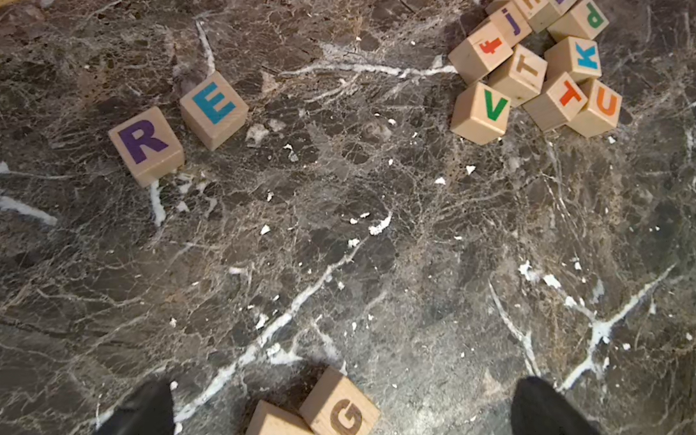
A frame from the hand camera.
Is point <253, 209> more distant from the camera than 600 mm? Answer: No
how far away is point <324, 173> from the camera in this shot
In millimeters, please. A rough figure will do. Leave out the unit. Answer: 293
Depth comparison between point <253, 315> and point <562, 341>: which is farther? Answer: point <562, 341>
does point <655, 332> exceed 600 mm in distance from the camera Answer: No
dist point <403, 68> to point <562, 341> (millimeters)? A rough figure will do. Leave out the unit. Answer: 225
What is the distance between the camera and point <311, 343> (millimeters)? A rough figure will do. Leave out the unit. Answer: 278
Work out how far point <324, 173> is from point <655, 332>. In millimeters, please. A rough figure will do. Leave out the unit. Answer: 295
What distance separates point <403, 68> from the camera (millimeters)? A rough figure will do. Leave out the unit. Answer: 323
